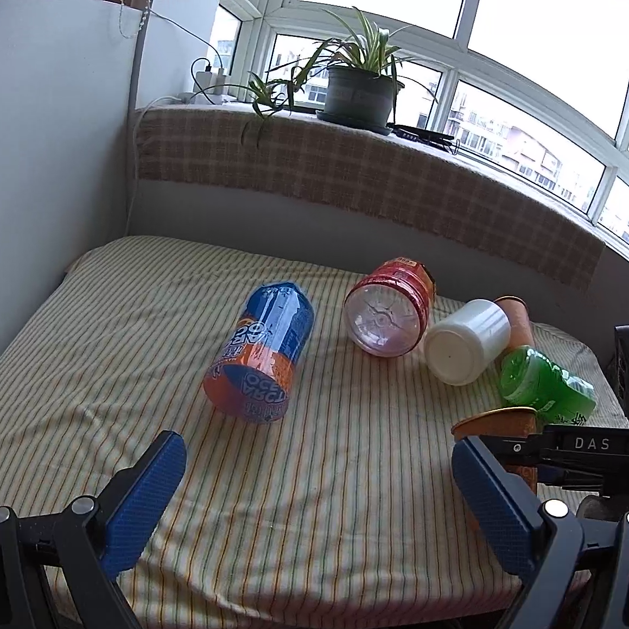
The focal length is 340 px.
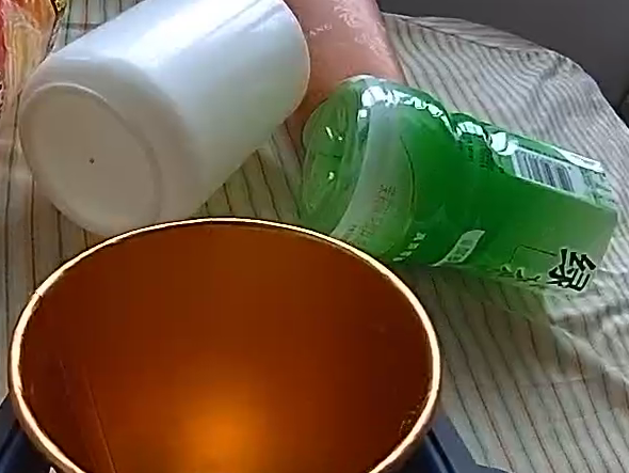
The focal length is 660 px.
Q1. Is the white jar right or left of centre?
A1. Left.

